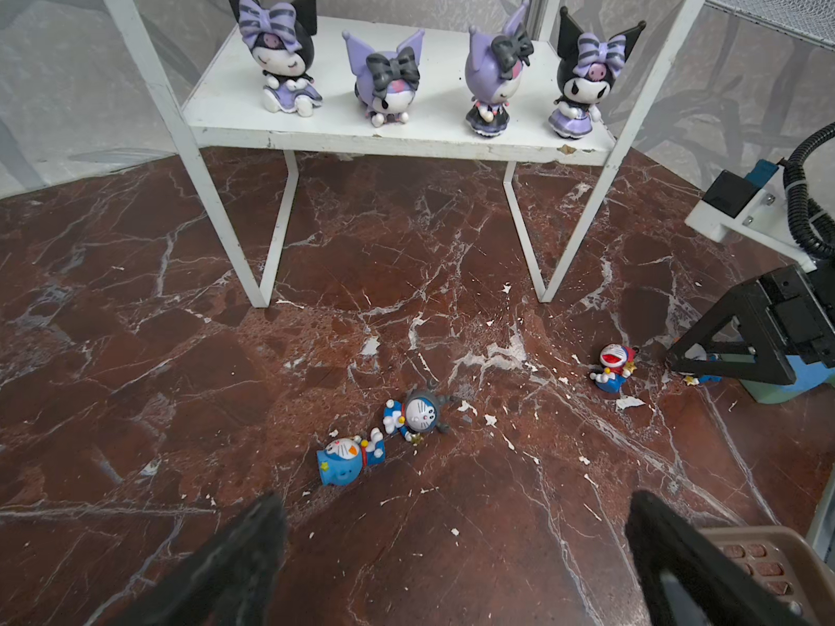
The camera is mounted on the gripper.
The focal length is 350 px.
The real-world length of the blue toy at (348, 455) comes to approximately 4.4 cm.
